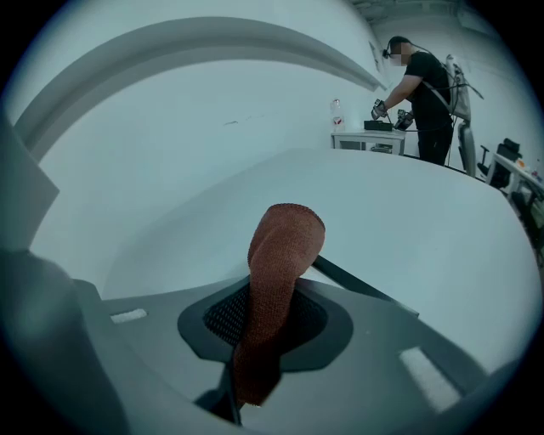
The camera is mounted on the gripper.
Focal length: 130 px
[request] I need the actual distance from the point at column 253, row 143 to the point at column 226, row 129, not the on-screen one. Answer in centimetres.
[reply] 15.5 centimetres
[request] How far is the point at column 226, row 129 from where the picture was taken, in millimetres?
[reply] 514 millimetres
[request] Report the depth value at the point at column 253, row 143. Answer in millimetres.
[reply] 613 millimetres
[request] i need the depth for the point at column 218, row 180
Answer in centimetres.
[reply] 57.4 centimetres
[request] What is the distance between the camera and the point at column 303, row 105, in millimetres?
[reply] 690 millimetres
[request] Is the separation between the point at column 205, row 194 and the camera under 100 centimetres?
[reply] yes
